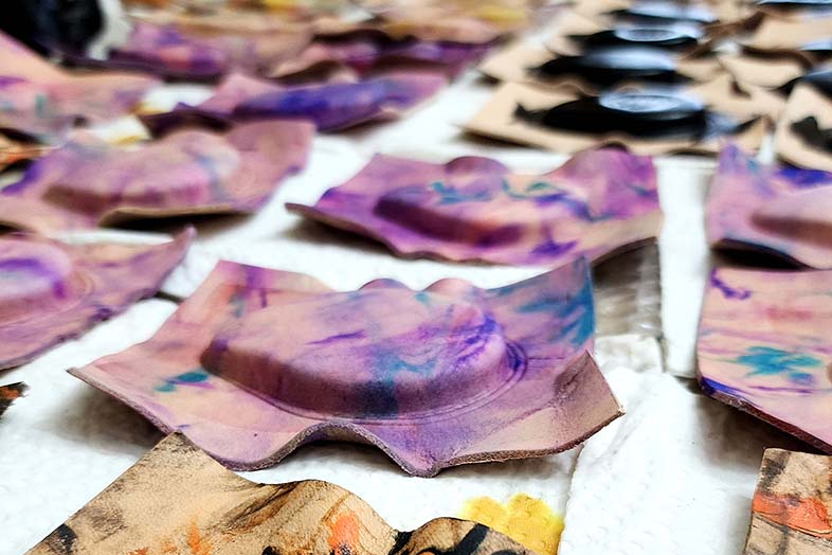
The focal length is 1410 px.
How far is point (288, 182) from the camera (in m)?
0.53
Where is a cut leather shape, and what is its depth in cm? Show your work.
Position in the image: (372, 366)
Edge pixels: (71, 371), (596, 371)
Span in pixels = 596 - 71 = 525 px
True span ≈ 13.5 cm
Distance from the camera = focal length · true span / span in pixels = 1410 · 13.5 / 525 = 36.3 cm
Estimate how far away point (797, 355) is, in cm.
37.6
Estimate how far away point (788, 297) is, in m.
0.41
